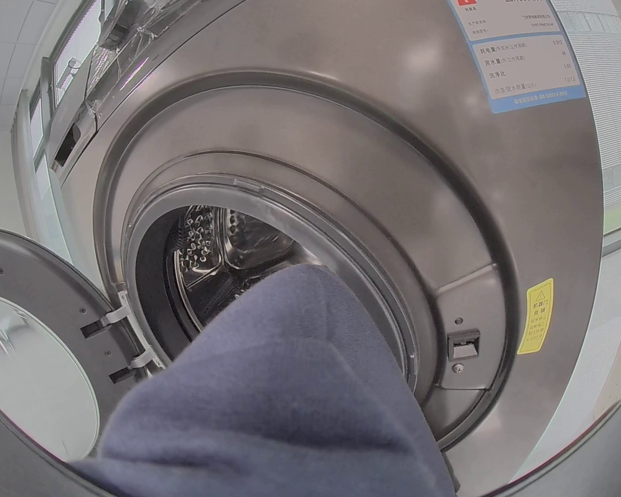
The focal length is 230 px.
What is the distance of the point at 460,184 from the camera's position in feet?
0.338

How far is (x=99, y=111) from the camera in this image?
15.5 centimetres

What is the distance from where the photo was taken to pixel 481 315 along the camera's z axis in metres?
0.125

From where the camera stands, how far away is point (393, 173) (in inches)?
4.51

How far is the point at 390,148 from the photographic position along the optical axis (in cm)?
10.9

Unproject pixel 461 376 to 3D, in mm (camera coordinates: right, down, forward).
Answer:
(110, 96, 145)

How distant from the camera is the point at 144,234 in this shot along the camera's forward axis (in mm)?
197

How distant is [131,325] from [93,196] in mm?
188

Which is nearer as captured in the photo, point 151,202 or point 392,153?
point 392,153

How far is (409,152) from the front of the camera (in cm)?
10.6

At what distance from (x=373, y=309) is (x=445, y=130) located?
11.0 centimetres

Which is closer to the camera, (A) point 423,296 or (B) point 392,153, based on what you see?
(B) point 392,153

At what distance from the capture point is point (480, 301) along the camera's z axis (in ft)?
0.403

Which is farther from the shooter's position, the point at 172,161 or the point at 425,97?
the point at 172,161

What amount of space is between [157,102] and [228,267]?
18.19 inches

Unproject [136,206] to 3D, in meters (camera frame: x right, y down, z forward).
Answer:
(-0.172, -0.038, 0.193)

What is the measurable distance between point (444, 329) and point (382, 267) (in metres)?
0.061
